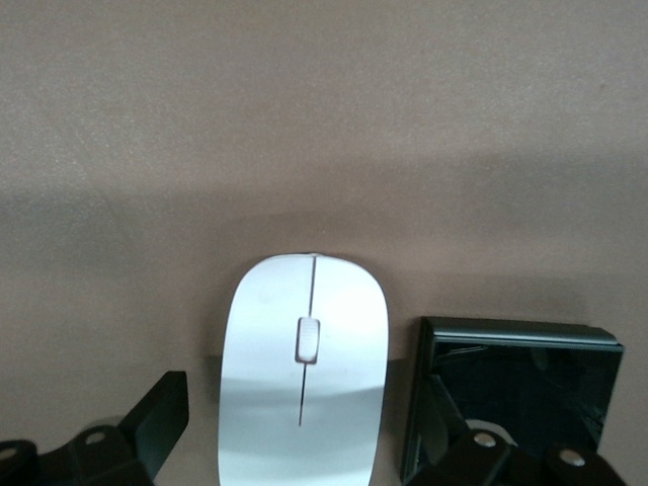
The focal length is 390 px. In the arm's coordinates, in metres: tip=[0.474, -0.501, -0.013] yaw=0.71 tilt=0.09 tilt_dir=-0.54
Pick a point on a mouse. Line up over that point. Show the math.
Mouse: pixel (305, 369)
Where the gripper would land: (302, 395)
Gap right in the image ≈ 0.003 m
Gap up in the image ≈ 0.026 m
Image right, in the arm's axes = (cos(yaw), sin(yaw)) = (cos(0.71), sin(0.71)) = (0.758, 0.652)
Image up, in the arm's axes = (-sin(yaw), cos(yaw)) = (-0.652, 0.758)
Move = gap right × image right + gap up × image up = 0.003 × (0.758, 0.652) + 0.026 × (-0.652, 0.758) = (-0.015, 0.022) m
Goal = tip + move = (0.474, -0.501) + (-0.015, 0.022) = (0.459, -0.479) m
Distance to move = √((-0.015)² + 0.022²) = 0.027 m
Lined up before moving (within 0.02 m)? 0.027 ≥ 0.02, so no
